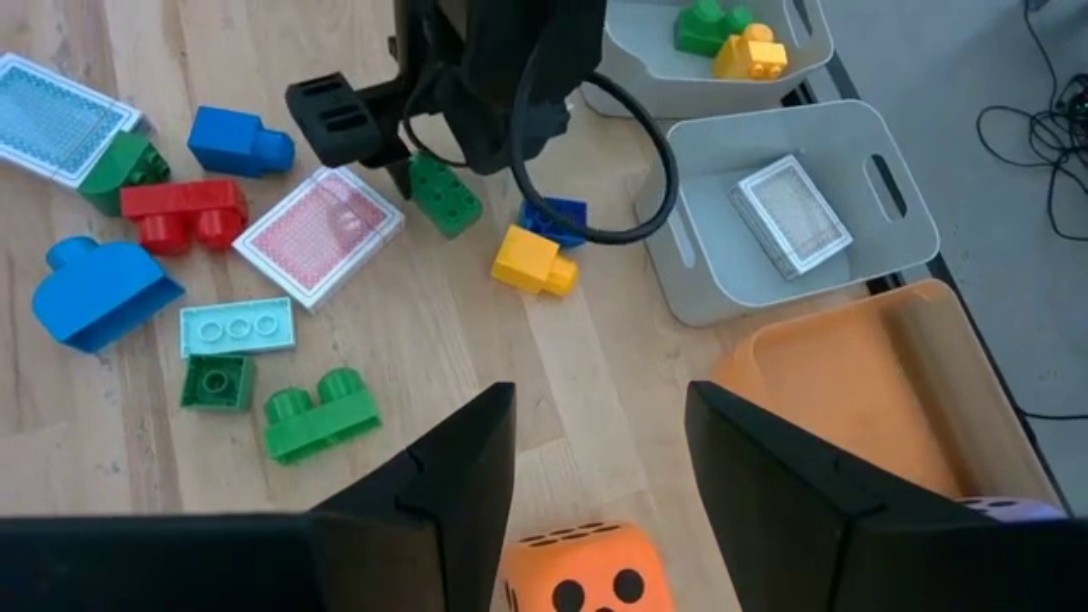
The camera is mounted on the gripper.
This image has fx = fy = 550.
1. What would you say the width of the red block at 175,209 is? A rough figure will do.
0.04 m
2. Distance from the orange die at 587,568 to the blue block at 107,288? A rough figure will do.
0.31 m
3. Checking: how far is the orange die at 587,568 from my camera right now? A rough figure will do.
0.28 m
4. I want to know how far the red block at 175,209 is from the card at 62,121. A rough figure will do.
0.10 m
